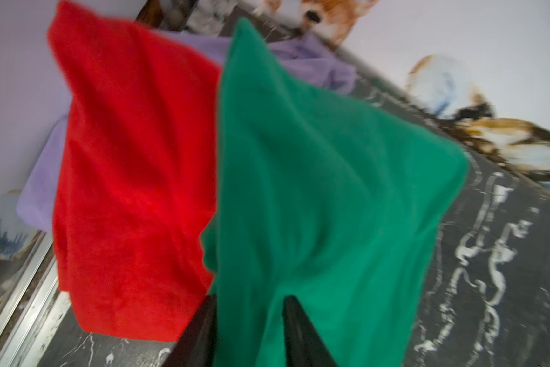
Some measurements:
1. Where's the lilac cloth located at (38, 184) relative to the claw, left or right?
left
2. From this vantage point, how far off is the lilac cloth located at (38, 184)? Give it in millimeters.
171
3. Is it an upward or downward move in the gripper's image to point at the lilac cloth located at (38, 184)?
up
